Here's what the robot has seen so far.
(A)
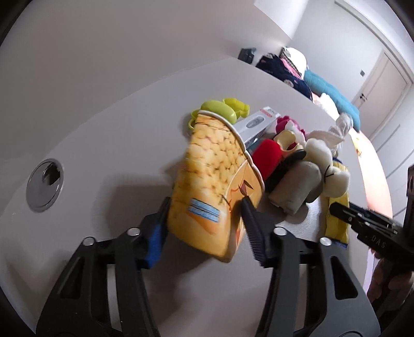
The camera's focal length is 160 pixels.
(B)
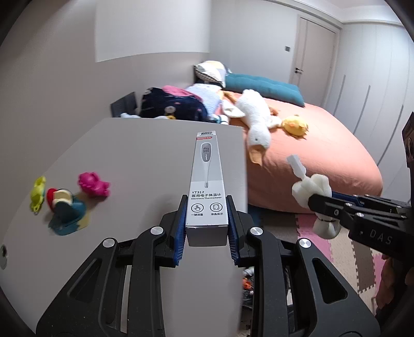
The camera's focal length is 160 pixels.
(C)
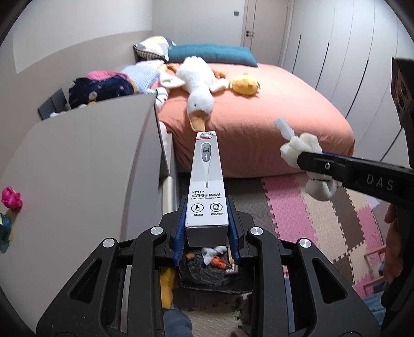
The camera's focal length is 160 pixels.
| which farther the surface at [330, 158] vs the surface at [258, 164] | The surface at [258, 164] |
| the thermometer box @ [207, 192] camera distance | 11.4 centimetres |
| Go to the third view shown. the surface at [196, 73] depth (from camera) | 90.9 centimetres |
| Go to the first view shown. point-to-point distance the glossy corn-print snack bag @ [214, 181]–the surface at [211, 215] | 2.1 centimetres |
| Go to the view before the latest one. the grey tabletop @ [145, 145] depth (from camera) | 36.2 centimetres |
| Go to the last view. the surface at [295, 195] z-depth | 103.0 centimetres |
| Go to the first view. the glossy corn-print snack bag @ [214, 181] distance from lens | 9.5 centimetres |
